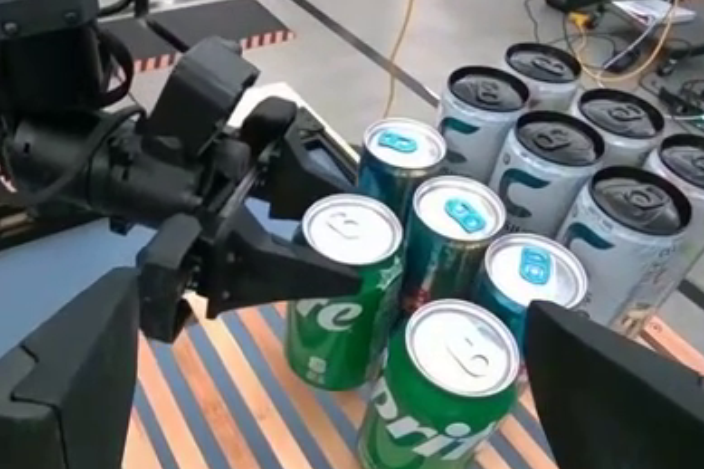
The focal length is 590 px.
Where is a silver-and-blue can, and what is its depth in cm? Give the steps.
Location: (402, 158)
Edge pixels: (364, 137), (424, 180)
Size in pixels = √((424 − 364)² + (180 − 137)²) = 74 px
True size ≈ 4.7 cm
Distance = focal length × true size / size in pixels = 590 × 4.7 / 74 = 37.5 cm
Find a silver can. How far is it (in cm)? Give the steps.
Location: (487, 95)
Edge pixels: (440, 102), (505, 135)
Size in pixels = √((505 − 440)² + (135 − 102)²) = 73 px
True size ≈ 4.6 cm
Distance = focal length × true size / size in pixels = 590 × 4.6 / 73 = 37.2 cm
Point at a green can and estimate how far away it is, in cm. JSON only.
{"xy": [339, 330], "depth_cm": 34.2}
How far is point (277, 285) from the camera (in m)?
0.303
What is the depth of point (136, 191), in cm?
31.7
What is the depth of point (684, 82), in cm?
266.1
